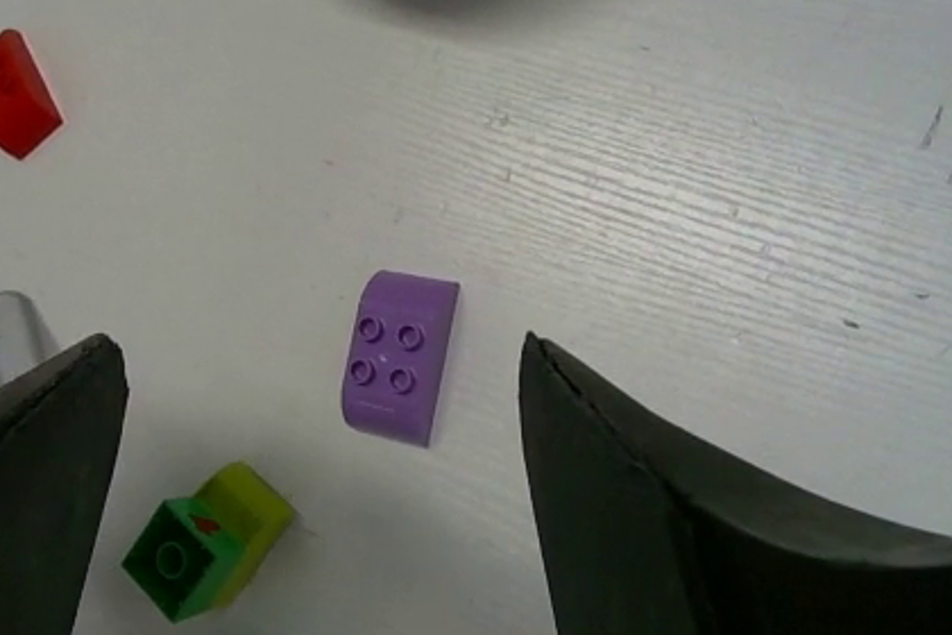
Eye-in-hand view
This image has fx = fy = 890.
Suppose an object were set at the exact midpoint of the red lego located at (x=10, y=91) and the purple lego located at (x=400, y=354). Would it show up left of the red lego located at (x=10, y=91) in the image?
no
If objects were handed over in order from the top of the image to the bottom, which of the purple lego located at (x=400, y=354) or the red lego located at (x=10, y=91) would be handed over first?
the red lego
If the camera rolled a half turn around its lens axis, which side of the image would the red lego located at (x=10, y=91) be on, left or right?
right
